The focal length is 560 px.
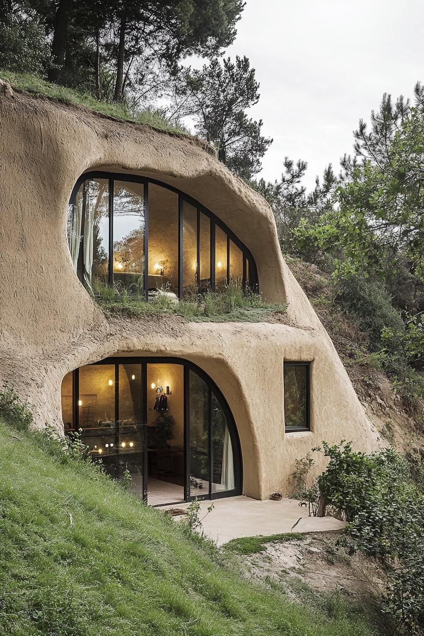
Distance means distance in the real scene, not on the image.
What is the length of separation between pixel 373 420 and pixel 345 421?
3.63 m

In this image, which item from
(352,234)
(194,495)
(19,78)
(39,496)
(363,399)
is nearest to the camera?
(39,496)

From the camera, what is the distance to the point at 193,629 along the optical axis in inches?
179

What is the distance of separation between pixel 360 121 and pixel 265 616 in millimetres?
17978

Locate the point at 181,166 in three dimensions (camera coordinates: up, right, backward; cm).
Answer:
(296, -59, -1104)

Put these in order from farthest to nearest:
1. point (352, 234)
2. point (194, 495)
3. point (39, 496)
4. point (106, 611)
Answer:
1. point (194, 495)
2. point (352, 234)
3. point (39, 496)
4. point (106, 611)

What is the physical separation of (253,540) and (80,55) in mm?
16818

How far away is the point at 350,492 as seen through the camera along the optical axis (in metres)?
8.53

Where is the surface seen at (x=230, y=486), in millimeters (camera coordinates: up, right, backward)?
(-3553, 395, -11891)

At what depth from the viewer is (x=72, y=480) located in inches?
246

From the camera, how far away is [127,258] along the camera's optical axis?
11039 millimetres

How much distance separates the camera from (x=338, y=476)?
29.8 ft

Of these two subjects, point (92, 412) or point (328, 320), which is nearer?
point (92, 412)

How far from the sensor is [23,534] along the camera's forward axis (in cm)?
448

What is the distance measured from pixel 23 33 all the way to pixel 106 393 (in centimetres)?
1030

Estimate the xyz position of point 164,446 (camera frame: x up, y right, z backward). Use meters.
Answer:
(-2.75, -1.01, -12.07)

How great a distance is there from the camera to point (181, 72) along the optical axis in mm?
20484

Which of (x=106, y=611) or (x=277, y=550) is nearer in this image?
(x=106, y=611)

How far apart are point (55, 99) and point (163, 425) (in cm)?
676

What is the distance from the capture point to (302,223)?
8.08 m

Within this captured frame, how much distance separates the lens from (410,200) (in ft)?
21.1

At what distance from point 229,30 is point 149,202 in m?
10.1

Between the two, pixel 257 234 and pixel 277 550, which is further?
pixel 257 234
